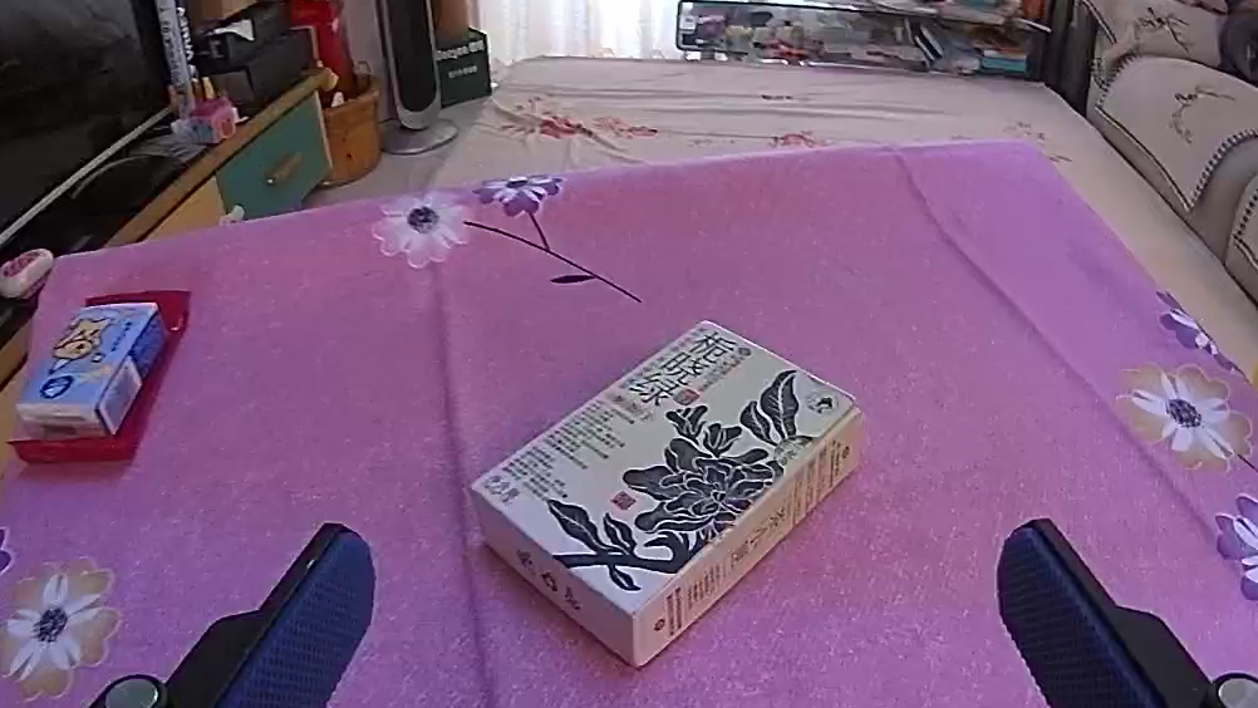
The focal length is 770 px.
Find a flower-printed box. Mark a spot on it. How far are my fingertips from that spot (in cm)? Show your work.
Where the fingertips would meet: at (674, 525), depth ~ 13.1 cm
Flower-printed box: at (672, 488), depth ~ 22.4 cm
Ahead = object depth - fingertip depth = 22.4 - 13.1 = 9.3 cm
Right of the fingertips ~ -0.1 cm
Down from the fingertips ~ 1.4 cm
Total distance = sqrt(ahead**2 + right**2 + down**2) = sqrt(9.3**2 + (-0.1)**2 + 1.4**2) = 9.4 cm
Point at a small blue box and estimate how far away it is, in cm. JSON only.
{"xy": [94, 363], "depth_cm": 27.0}
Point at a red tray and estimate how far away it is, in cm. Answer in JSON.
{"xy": [170, 310], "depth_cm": 32.9}
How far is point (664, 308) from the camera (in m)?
0.349
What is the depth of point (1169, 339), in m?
0.330
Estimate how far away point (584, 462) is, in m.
0.232
